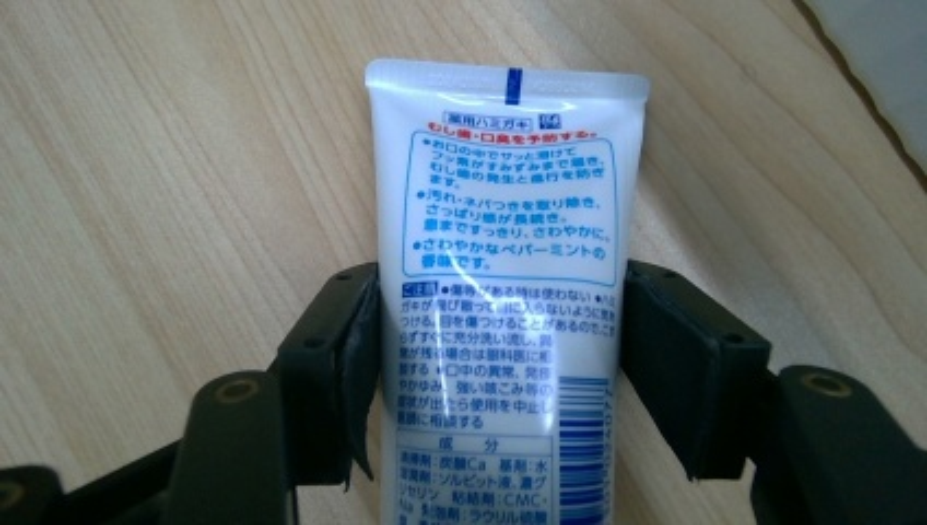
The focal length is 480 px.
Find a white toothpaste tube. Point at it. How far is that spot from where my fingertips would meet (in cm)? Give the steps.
Where the fingertips would meet: pixel (500, 290), depth ≈ 11.2 cm
White toothpaste tube: pixel (510, 143), depth ≈ 8.6 cm
Forward = object depth - fingertip depth = 8.6 - 11.2 = -2.6 cm
Right of the fingertips ≈ 0.0 cm
Down from the fingertips ≈ -2.8 cm
Distance = √(forward² + right² + down²) = √((-2.6)² + 0.0² + (-2.8)²) = 3.8 cm
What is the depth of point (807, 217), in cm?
11.0
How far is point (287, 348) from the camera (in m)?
0.064
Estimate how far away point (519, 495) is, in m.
0.076
